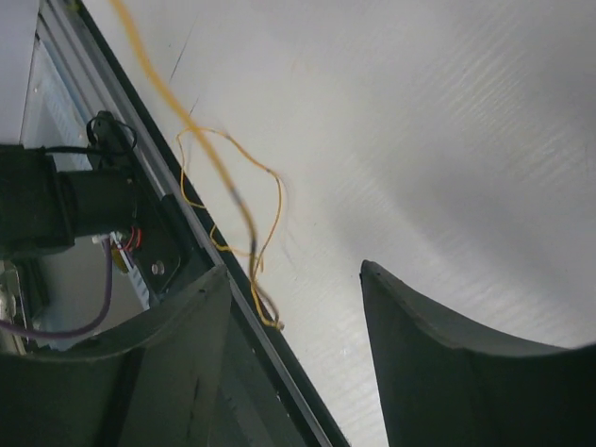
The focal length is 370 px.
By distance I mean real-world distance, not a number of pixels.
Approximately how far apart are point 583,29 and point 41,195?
1.136 ft

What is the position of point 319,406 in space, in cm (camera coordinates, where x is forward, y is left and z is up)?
(26.1, -1.5, -13.1)

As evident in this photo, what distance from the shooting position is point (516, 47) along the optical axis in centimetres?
15.6

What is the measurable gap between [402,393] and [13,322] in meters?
0.79

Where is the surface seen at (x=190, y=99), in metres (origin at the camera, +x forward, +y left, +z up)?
(0.305, 0.089, 0.103)

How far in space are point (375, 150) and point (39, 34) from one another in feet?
1.71

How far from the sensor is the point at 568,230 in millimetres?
153

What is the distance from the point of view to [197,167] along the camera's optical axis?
0.31 m

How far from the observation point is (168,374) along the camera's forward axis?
78 millimetres

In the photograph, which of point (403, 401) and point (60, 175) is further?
point (60, 175)

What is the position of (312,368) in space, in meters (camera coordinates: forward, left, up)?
(0.257, -0.010, -0.102)

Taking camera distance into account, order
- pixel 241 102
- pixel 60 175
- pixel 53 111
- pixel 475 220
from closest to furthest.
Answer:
pixel 475 220 → pixel 241 102 → pixel 60 175 → pixel 53 111

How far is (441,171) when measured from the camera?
18.3cm

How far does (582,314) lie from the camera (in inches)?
6.04

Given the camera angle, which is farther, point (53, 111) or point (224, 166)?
point (53, 111)

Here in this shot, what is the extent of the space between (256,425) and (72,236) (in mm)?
220

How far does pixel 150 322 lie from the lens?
88mm

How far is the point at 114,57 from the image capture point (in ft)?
1.24

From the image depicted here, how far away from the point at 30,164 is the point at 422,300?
1.021ft

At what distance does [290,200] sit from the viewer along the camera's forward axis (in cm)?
24.9

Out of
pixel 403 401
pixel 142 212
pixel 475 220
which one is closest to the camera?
pixel 403 401

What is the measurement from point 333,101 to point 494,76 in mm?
86

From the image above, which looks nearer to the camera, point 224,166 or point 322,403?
point 322,403
